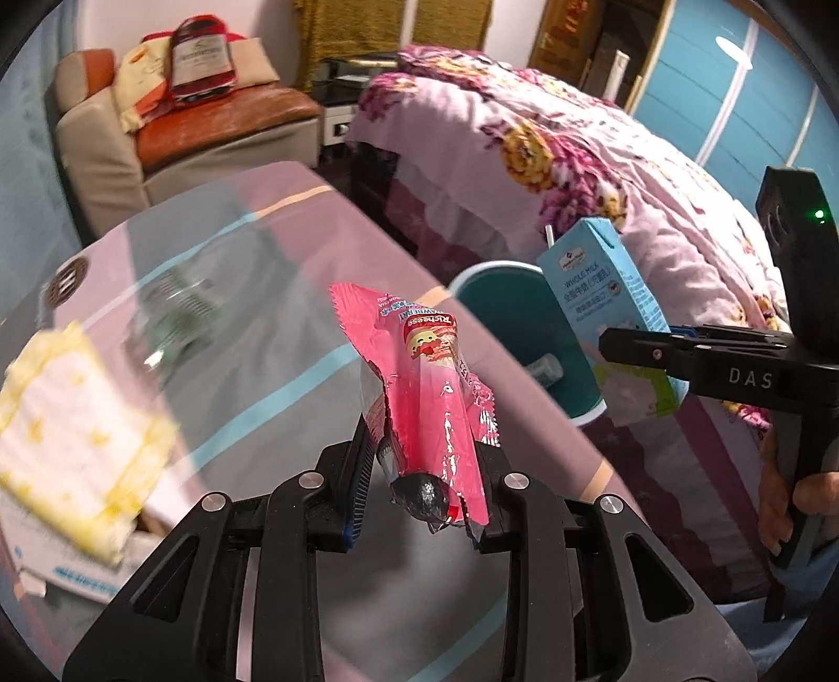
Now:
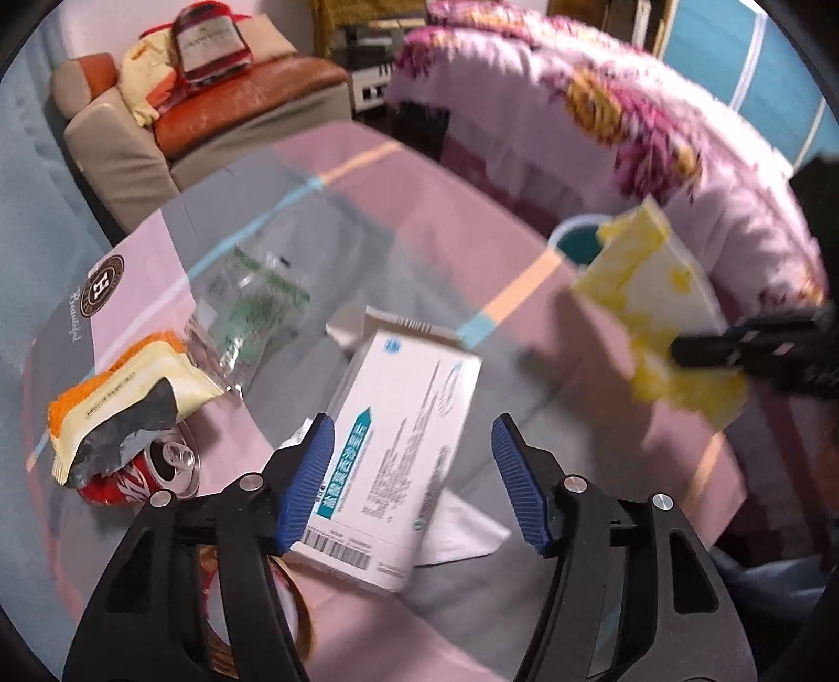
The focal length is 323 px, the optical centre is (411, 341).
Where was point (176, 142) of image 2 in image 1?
[154, 155]
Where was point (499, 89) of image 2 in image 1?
[443, 136]
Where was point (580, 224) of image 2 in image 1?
[491, 267]
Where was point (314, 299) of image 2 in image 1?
[226, 315]
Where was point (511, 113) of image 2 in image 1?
[451, 159]
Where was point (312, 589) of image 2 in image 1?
hidden
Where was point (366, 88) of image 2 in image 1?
[337, 124]
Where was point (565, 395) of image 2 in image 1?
hidden
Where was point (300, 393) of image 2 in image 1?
[203, 389]
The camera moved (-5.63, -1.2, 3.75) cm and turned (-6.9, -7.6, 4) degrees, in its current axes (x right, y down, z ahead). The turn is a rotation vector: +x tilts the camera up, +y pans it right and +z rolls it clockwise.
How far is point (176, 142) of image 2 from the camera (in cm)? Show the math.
Same point in image 1: (154, 155)
Lens distortion: too large to triangulate
Estimated depth ≈ 61.3 cm
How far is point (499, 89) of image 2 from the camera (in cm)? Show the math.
Same point in image 1: (443, 136)
Lens distortion: too large to triangulate
Estimated depth ≈ 41.5 cm
